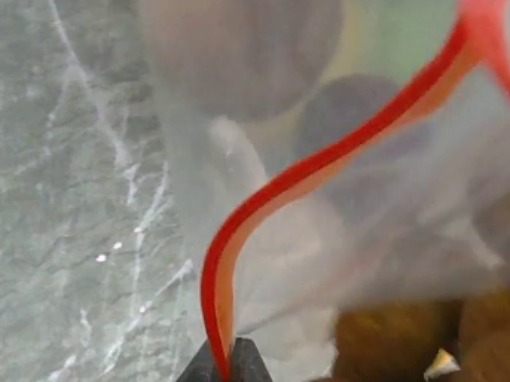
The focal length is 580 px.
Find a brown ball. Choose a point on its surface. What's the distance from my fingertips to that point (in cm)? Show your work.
Where the fingertips would meet: at (262, 352), depth ≈ 14.9 cm
Brown ball: at (240, 8), depth ≈ 29.7 cm
Forward = object depth − fingertip depth = 29.7 − 14.9 = 14.8 cm
Right of the fingertips ≈ -1.0 cm
Down from the fingertips ≈ -15.8 cm
Total distance = √(forward² + right² + down²) = √(14.8² + (-1.0)² + (-15.8)²) = 21.7 cm
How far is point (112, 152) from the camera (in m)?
0.297
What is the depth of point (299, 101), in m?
0.305
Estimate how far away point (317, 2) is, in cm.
29.9
